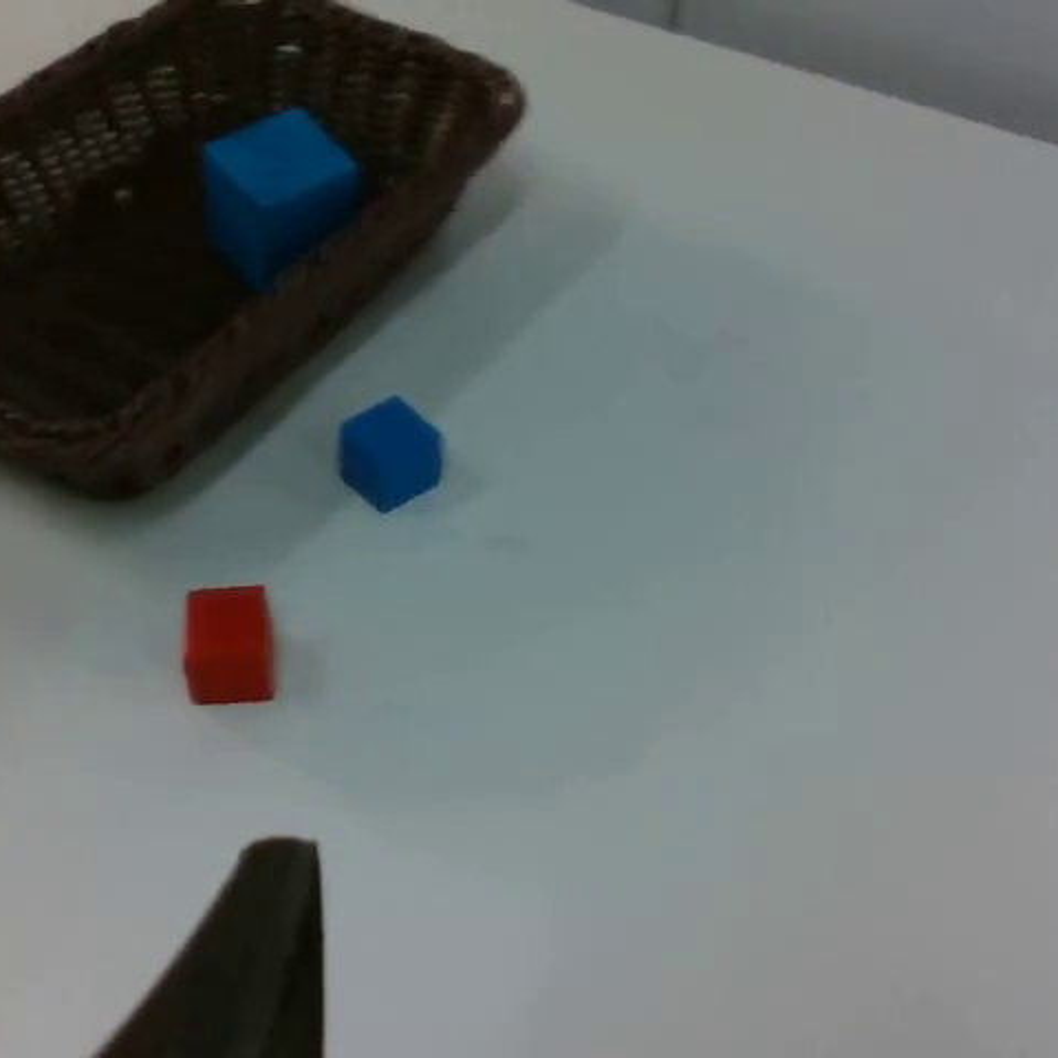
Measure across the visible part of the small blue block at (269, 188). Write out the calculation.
True size ≈ 6.9 cm
Edges: (212, 236), (331, 139)
Size in the image = √((331 − 212)² + (236 − 139)²) = 154 px
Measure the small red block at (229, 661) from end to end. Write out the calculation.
True size ≈ 3.9 cm
Edges: (229, 589), (229, 702)
Size in the image = 702 − 589 = 113 px
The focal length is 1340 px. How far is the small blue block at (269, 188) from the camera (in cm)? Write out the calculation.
Depth = focal length × true size ÷ size in the image = 1340 × 6.9 ÷ 154 = 60.0 cm
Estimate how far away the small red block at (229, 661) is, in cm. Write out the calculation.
Depth = focal length × true size ÷ size in the image = 1340 × 3.9 ÷ 113 = 46.2 cm
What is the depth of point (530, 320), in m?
0.597
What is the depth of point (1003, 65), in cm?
69.5
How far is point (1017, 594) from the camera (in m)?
0.491
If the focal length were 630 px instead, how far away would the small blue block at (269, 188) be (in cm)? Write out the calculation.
Depth = focal length × true size ÷ size in the image = 630 × 6.9 ÷ 154 = 28.2 cm
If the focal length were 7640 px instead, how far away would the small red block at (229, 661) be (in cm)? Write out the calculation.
Depth = focal length × true size ÷ size in the image = 7640 × 3.9 ÷ 113 = 263.7 cm
